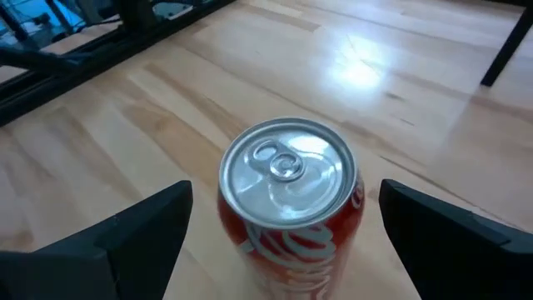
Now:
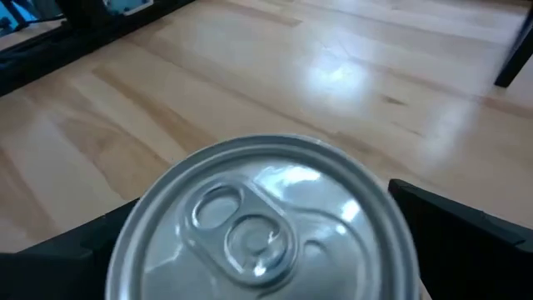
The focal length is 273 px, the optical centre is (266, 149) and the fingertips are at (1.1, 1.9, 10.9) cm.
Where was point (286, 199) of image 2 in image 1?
[300, 148]
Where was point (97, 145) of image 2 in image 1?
[154, 126]
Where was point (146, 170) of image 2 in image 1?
[195, 146]
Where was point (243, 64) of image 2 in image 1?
[268, 63]
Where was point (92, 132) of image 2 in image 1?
[149, 116]
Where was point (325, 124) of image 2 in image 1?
[335, 114]
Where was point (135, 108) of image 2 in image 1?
[182, 98]
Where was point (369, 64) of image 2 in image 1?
[376, 65]
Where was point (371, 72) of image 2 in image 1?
[378, 72]
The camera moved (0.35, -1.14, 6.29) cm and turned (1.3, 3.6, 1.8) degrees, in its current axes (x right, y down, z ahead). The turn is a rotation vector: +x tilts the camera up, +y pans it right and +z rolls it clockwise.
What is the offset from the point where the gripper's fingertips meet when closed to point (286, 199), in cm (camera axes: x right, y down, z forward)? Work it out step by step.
Same point in image 1: (300, 148)
Lens distortion: small
With the camera's turn undone = (300, 148) rotated by (-1.3, -3.6, -1.8) degrees = (283, 153)
Parallax in y = 153 - 199 = -46 px
Pixels from centre = 153 - 149 = 4 px
Depth = (focal length * move down - pixels from centre * move ahead) / parallax = (273 * (-1.14) - 4 * 6.29) / (-46) = (-311.22 - 25.16) / (-46) = -336.38 / (-46) = 7.3 cm
Right of the camera = (x - centre x) * depth / focal length = (286 - 266) * 7.3 / 273 = 0.5 cm
Down from the camera = (y - centre y) * depth / focal length = (199 - 149) * 7.3 / 273 = 1.3 cm
From the fingertips = (right, down, depth) - fingertips = (0.5, 1.3, 7.3) - (1.1, 1.9, 10.9) = (-0.6, -0.6, -3.6) cm
Between the fingers? maybe
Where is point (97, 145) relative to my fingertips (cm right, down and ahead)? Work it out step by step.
Same point in image 1: (154, 126)
Lens distortion: small
With the camera's turn undone = (154, 126) rotated by (-1.3, -3.6, -1.8) degrees = (133, 136)
Parallax in x = 133 - 97 = 36 px
Pixels from centre = 133 - 266 = -133 px
Depth = (focal length * move right - pixels from centre * move ahead) / parallax = (273 * 0.35 - (-133) * 6.29) / 36 = (95.55 - (-836.57)) / 36 = 932.12 / 36 = 25.9 cm
Right of the camera ~ -16.3 cm
Down from the camera ~ -0.4 cm
From the fingertips = (right, down, depth) - fingertips = (-16.3, -0.4, 25.9) - (1.1, 1.9, 10.9) = (-17.4, -2.3, 15.0) cm
Between the fingers? no
